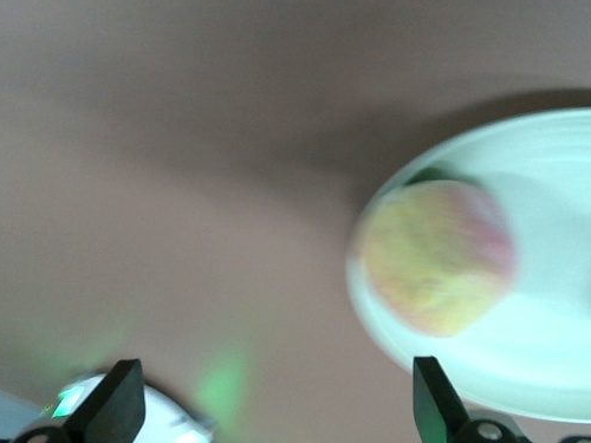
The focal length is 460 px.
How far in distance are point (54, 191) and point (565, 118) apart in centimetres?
35.3

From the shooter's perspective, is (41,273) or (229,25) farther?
(41,273)

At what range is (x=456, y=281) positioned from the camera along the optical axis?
195mm

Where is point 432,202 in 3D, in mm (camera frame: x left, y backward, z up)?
(-62, -205, 9)

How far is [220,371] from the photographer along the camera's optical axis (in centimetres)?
45.5

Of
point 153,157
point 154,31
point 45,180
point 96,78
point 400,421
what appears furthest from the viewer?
point 400,421

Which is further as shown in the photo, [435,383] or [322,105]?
[322,105]

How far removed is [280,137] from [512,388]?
226 mm

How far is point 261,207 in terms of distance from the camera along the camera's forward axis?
0.301 meters

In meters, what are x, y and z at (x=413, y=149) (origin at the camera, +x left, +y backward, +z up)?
(-0.062, -0.240, 0.038)

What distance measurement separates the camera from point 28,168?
1.170ft

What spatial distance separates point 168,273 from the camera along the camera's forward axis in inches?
15.02

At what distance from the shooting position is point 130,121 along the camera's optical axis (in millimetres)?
292

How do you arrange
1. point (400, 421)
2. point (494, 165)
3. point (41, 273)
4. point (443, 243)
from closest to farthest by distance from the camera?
point (443, 243) < point (494, 165) < point (400, 421) < point (41, 273)

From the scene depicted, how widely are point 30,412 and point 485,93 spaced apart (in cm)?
82.7

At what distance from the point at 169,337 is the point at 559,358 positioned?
12.96 inches

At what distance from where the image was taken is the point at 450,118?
222 mm

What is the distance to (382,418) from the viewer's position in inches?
16.19

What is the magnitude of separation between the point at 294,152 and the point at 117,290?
0.248 m

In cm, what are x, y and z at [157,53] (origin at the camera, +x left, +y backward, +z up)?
(7.7, -25.5, 9.5)

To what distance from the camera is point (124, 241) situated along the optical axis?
1.228ft

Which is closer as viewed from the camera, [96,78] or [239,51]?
[239,51]

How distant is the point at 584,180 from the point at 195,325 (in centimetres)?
32.6
